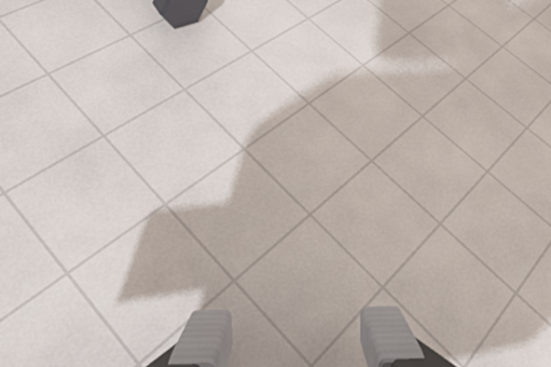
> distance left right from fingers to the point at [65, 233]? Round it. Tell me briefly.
Maybe 0.06 meters left.
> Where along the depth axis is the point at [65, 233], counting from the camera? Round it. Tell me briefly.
About 0.11 meters.
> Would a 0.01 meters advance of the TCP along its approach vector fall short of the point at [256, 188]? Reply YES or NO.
YES
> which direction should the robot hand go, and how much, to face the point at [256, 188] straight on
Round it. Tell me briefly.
0.01 meters left and 0.03 meters up, roughly.
